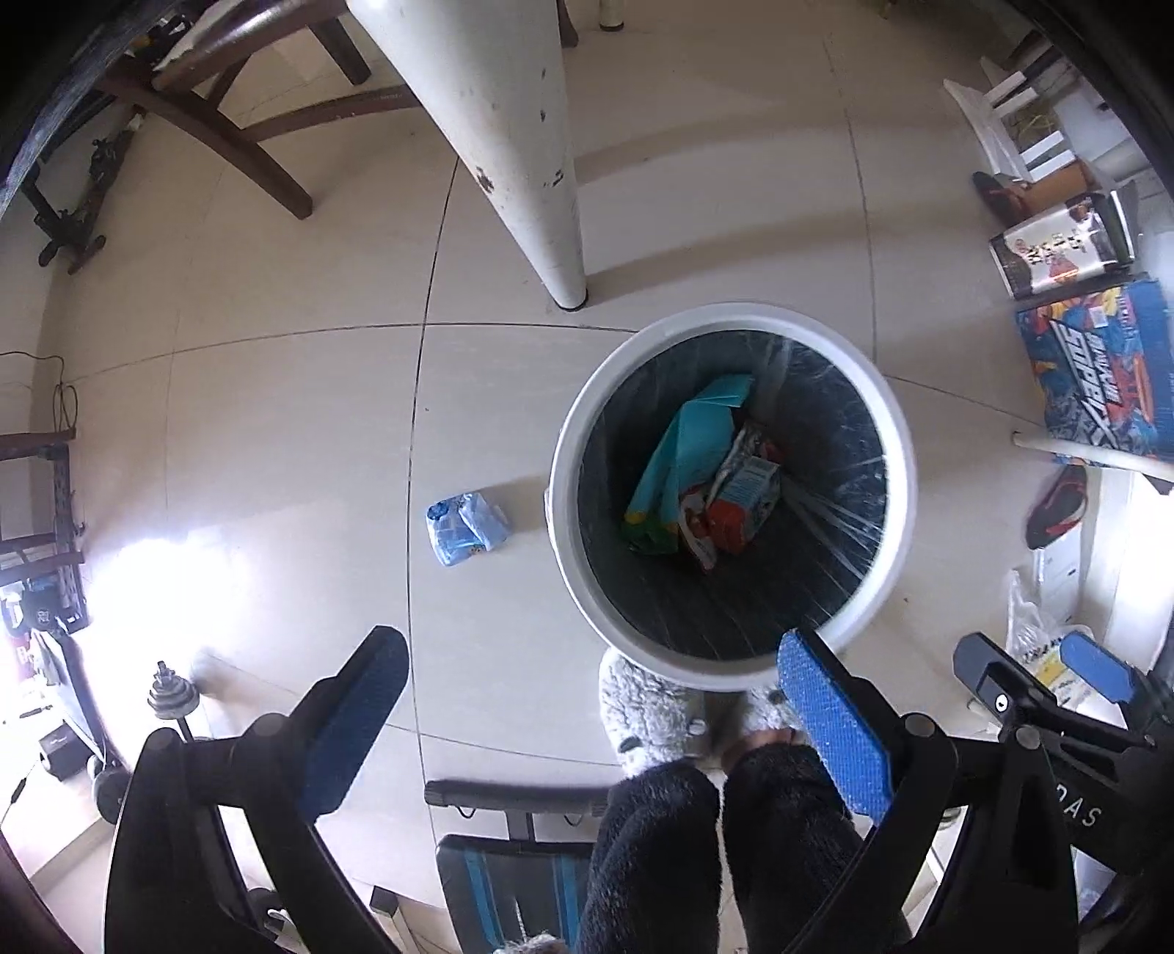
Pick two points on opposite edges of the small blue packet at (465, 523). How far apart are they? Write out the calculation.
Actual size ≈ 7.4 cm
Edge pixels: (454, 496), (478, 553)
Size in pixels = √((478 - 454)² + (553 - 496)²) = 62 px
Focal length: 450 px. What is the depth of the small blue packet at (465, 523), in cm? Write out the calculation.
Distance from the camera = focal length · actual size / size in pixels = 450 · 7.4 / 62 = 53.7 cm
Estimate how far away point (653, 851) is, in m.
0.34
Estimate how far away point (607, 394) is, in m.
0.26
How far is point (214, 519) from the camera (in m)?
0.57
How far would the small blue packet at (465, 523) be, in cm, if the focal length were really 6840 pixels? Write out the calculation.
Distance from the camera = focal length · actual size / size in pixels = 6840 · 7.4 / 62 = 816.4 cm
